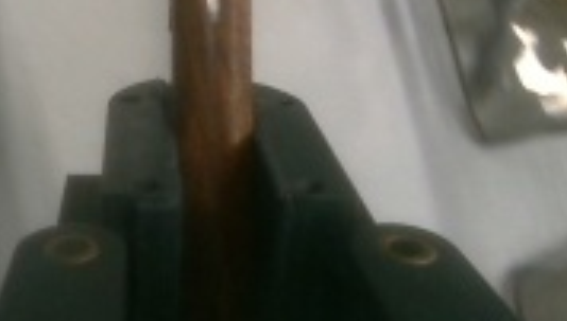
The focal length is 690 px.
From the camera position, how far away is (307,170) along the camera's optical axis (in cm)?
7.7

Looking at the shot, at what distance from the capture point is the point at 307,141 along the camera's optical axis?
8.3 cm

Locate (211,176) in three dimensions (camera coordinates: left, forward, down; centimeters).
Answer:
(0.9, 8.2, 0.2)

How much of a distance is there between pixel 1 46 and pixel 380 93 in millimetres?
110

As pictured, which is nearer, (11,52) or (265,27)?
(11,52)

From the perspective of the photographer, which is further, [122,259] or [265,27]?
[265,27]

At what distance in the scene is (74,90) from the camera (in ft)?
0.44

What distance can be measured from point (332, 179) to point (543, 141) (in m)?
0.20

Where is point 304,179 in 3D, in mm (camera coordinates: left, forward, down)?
(-2, 76, 2)

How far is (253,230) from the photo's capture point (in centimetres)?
8.3

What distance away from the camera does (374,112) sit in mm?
197

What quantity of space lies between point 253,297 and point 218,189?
1.3 cm

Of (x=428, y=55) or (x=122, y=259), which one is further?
(x=428, y=55)

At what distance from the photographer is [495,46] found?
21.2 cm

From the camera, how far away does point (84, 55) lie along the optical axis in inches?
5.35

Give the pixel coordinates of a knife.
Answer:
(215, 14)

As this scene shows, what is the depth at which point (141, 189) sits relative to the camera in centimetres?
7.0
